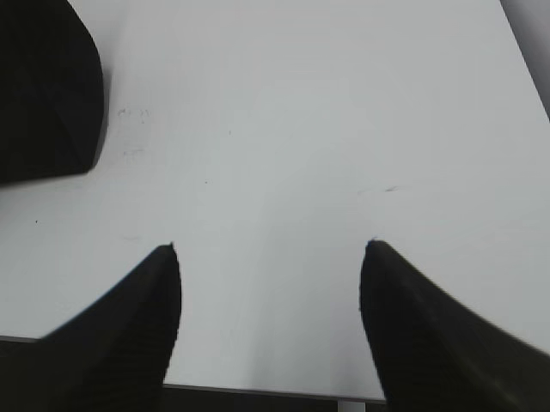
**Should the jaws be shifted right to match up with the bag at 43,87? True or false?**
false

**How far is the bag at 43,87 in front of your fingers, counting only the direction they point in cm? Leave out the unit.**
23.8

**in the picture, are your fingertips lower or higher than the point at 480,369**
higher

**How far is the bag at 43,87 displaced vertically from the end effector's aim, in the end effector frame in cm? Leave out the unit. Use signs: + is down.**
-1.0

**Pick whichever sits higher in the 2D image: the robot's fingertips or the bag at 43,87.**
the bag at 43,87

